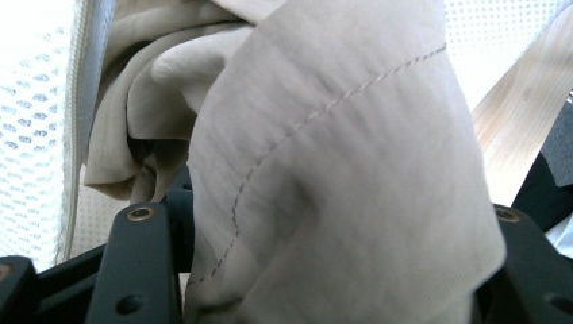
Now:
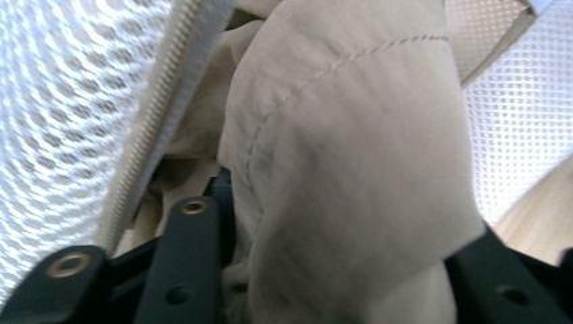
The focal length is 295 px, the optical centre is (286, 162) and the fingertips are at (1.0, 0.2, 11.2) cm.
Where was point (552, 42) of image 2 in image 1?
out of view
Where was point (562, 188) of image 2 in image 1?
[519, 105]
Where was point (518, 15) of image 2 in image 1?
out of view
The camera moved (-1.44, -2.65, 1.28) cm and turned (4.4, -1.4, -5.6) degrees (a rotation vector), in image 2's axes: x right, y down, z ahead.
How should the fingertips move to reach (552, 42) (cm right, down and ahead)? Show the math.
Match in image 1: out of view, so can't triangulate
Depth ≈ 16.1 cm
Right of the camera = (x − centre x) × depth / focal length = (552 − 286) × 16.1 / 295 = 14.5 cm
Down from the camera = (y − centre y) × depth / focal length = (42 − 162) × 16.1 / 295 = -6.5 cm
Offset = (right, down, depth) − fingertips = (14.5, -6.5, 16.1) − (1.0, 0.2, 11.2) = (13.5, -6.7, 4.9) cm
Between the fingers? no
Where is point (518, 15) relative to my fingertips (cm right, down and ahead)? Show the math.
Match in image 1: out of view, so can't triangulate
Depth ≈ 16.0 cm
Right of the camera ≈ 12.7 cm
Down from the camera ≈ -8.1 cm
Offset = (right, down, depth) − fingertips = (12.7, -8.1, 16.0) − (1.0, 0.2, 11.2) = (11.7, -8.3, 4.8) cm
Between the fingers? no
